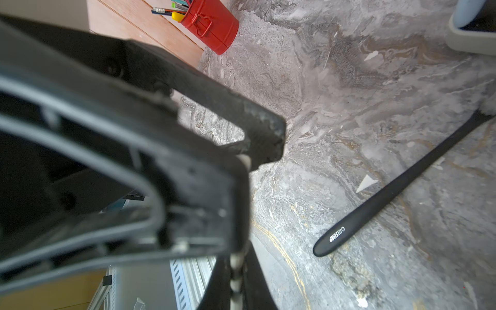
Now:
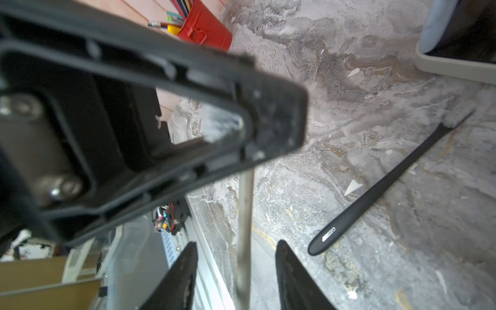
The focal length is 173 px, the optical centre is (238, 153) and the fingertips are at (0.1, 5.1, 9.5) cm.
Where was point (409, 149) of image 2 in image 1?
[436, 141]
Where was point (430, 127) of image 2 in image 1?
[463, 115]
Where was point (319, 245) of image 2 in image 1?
[326, 246]
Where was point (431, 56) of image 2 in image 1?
[467, 31]
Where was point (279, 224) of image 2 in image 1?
[283, 221]
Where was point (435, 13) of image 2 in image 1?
out of view
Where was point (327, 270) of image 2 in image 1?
[334, 273]
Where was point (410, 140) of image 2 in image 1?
[437, 130]
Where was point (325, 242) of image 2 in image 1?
[332, 243]
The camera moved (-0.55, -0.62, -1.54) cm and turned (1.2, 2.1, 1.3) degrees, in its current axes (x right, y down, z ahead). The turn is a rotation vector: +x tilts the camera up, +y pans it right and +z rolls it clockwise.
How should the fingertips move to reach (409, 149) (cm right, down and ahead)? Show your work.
Same point in image 1: (436, 141)
Lens distortion: small
With the camera's turn undone = (436, 141) rotated by (-1.2, -2.1, -1.3) degrees = (421, 141)
Disparity in x = 421 − 409 = 12 px
Pixels from centre = 421 − 238 = 183 px
Depth = (focal length × move right − pixels from centre × move ahead) ÷ disparity = (173 × (-0.55) − 183 × (-1.54)) ÷ 12 = (-95.15 − (-281.82)) ÷ 12 = 186.67 ÷ 12 = 15.6 cm
Right of the camera = (x − centre x) × depth ÷ focal length = (409 − 238) × 15.6 ÷ 173 = 15.4 cm
Down from the camera = (y − centre y) × depth ÷ focal length = (149 − 153) × 15.6 ÷ 173 = -0.4 cm
From the fingertips = (right, down, depth) − fingertips = (15.4, -0.4, 15.6) − (0.1, 5.1, 9.5) = (15.3, -5.5, 6.1) cm
Is that point where the fingertips would close? no
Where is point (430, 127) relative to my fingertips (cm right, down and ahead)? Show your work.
Same point in image 1: (463, 115)
Lens distortion: small
With the camera's turn undone = (463, 115) rotated by (-1.2, -2.1, -1.3) degrees = (445, 116)
Disparity in x = 445 − 430 = 15 px
Pixels from centre = 445 − 238 = 207 px
Depth = (focal length × move right − pixels from centre × move ahead) ÷ disparity = (173 × (-0.55) − 207 × (-1.54)) ÷ 15 = (-95.15 − (-318.78)) ÷ 15 = 223.63 ÷ 15 = 14.9 cm
Right of the camera ≈ 16.6 cm
Down from the camera ≈ -2.0 cm
From the fingertips = (right, down, depth) − fingertips = (16.6, -2.0, 14.9) − (0.1, 5.1, 9.5) = (16.5, -7.1, 5.4) cm
Is that point where the fingertips would close? no
